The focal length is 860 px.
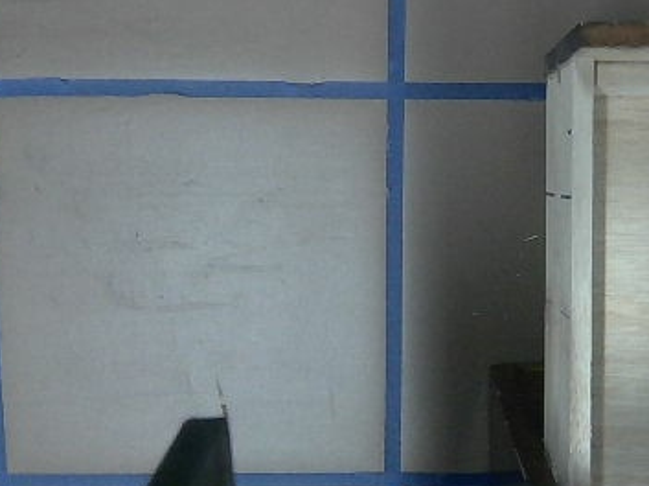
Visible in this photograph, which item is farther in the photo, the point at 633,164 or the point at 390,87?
the point at 390,87

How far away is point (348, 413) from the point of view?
0.526 m

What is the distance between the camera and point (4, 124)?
51.4 cm

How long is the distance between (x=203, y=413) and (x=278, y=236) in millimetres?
118

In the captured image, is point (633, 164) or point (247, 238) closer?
point (633, 164)

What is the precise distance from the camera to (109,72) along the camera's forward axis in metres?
0.504

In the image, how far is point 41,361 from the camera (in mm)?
537

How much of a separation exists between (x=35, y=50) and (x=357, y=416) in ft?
0.925

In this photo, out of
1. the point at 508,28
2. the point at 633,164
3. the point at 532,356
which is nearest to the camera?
the point at 633,164

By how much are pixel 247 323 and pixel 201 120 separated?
0.399 feet

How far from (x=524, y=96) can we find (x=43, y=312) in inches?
12.19

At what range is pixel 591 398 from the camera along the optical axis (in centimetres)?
34.7

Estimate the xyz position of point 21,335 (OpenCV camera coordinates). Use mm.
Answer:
(-178, 55, 536)

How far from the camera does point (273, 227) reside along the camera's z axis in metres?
0.511

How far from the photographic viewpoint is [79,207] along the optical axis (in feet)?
1.703

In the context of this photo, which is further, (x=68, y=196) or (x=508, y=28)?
(x=68, y=196)

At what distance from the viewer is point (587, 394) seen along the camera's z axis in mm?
345

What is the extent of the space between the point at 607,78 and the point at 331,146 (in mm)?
193

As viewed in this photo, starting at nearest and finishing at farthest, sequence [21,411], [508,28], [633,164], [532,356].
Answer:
[633,164] < [508,28] < [532,356] < [21,411]

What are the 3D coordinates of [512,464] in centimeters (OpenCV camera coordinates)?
(9.1, 10.8, 41.3)

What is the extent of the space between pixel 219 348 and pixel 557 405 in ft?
0.744

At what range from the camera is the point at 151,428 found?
1.767 feet

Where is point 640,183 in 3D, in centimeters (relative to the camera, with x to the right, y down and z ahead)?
(14.3, -2.7, 37.5)
